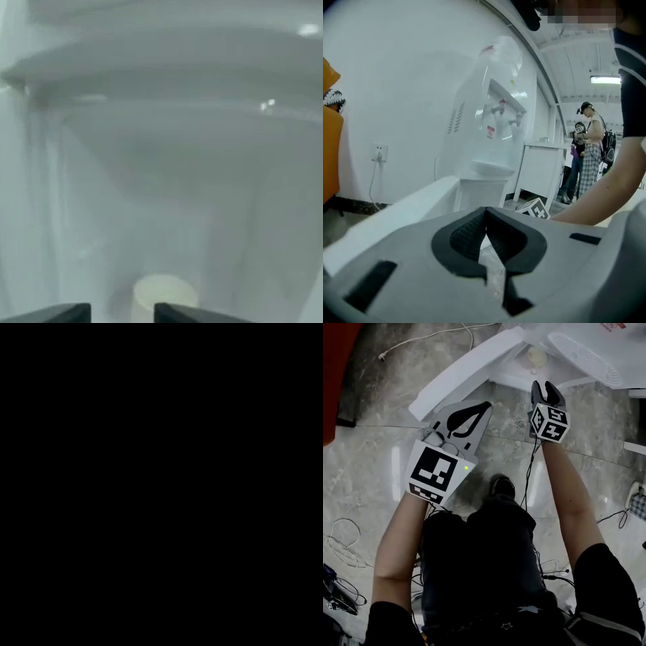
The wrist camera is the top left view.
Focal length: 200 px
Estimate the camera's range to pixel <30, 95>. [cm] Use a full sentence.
The distance from the camera to pixel <30, 95> is 15.8 centimeters.
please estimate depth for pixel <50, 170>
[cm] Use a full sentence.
From the viewpoint of this photo, pixel <50, 170> is 17.7 centimeters away.
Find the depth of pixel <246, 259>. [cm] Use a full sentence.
The depth of pixel <246, 259> is 29.3 centimeters.
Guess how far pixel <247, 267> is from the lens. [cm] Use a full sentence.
In this image, the depth of pixel <247, 267> is roughly 29.2 centimeters.
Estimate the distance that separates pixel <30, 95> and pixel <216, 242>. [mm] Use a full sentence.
From pixel <30, 95> to pixel <216, 242> it is 310 millimeters.
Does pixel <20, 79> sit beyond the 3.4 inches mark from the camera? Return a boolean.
true
